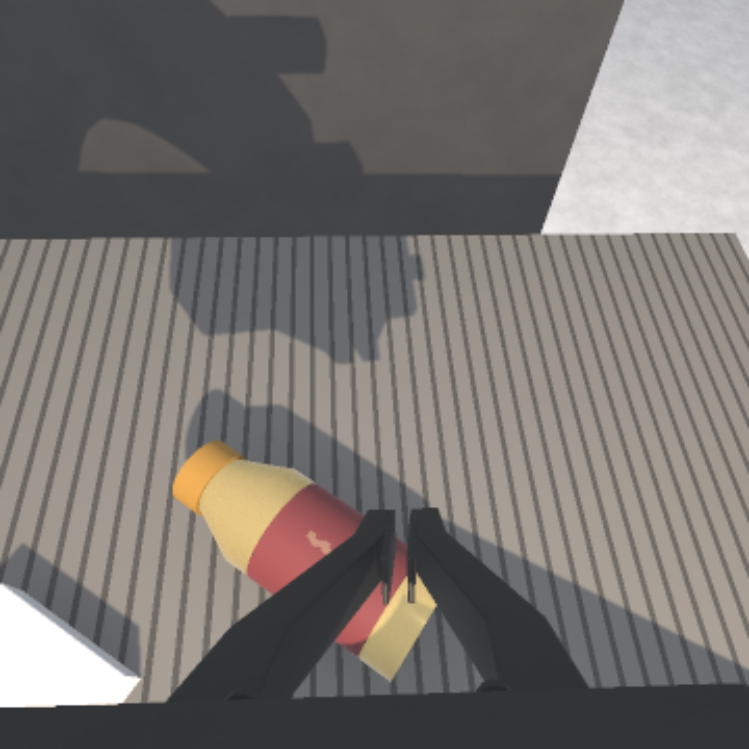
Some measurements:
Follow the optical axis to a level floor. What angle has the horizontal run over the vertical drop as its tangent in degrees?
About 31°

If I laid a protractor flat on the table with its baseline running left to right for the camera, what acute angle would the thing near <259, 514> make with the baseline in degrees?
About 35°

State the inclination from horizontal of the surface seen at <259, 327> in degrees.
About 0°

